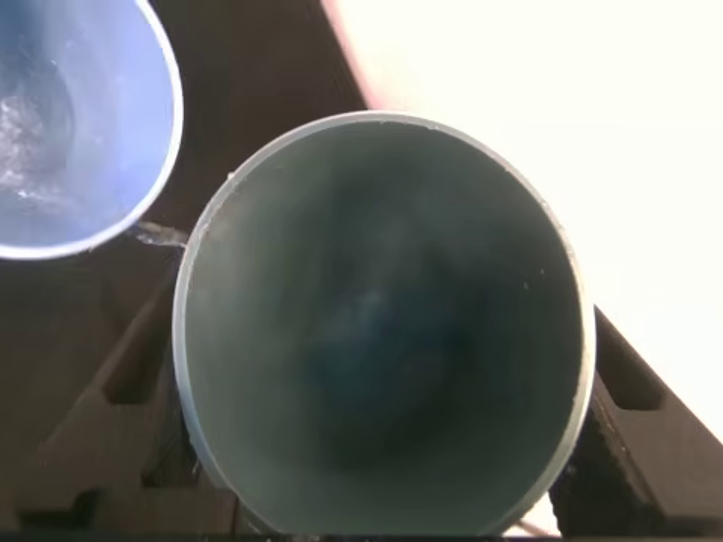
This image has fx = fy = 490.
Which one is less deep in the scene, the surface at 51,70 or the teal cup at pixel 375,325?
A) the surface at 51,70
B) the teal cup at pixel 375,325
B
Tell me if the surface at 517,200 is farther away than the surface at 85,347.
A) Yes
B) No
B
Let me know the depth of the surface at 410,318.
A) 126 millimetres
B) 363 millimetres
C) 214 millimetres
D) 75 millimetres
A
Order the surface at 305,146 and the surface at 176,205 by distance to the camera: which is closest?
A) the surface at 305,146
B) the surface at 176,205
A
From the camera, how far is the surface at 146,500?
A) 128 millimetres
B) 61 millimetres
B
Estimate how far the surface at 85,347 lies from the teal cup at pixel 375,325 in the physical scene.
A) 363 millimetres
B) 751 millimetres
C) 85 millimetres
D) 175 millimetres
D
